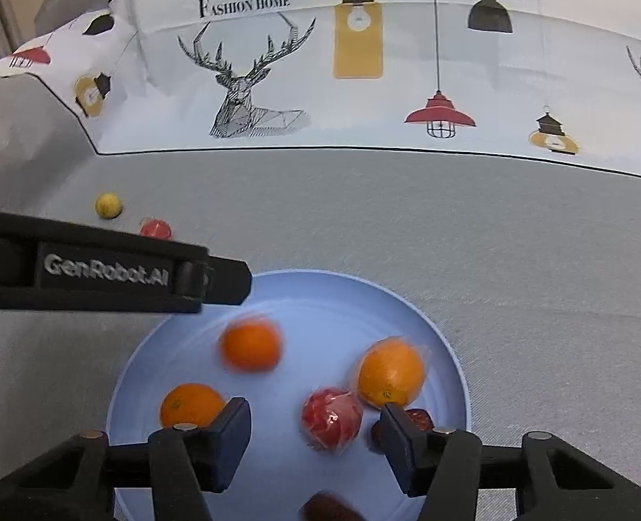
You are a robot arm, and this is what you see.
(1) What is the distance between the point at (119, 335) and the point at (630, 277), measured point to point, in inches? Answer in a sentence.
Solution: Between the point at (119, 335) and the point at (630, 277), the distance is 15.8 inches.
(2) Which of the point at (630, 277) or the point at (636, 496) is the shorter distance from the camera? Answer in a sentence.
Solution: Between the point at (630, 277) and the point at (636, 496), the lens is nearest to the point at (636, 496).
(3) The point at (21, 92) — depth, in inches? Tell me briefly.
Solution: The depth of the point at (21, 92) is 15.2 inches.
